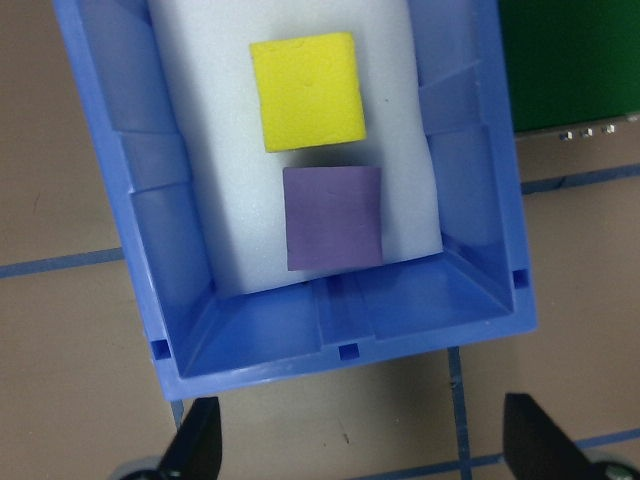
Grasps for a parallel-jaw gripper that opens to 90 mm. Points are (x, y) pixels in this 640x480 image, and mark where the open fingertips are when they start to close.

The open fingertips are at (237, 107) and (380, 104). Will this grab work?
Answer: Yes

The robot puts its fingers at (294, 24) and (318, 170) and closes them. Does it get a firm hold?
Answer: No

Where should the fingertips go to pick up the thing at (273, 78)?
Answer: [[244, 107], [371, 90]]

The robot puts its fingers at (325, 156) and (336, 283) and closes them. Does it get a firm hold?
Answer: No

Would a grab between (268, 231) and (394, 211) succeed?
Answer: Yes

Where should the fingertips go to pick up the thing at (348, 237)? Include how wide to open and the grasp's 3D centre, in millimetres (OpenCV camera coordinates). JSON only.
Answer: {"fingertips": [[269, 214], [390, 211]], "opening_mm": 79, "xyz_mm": [4, -18, 304]}

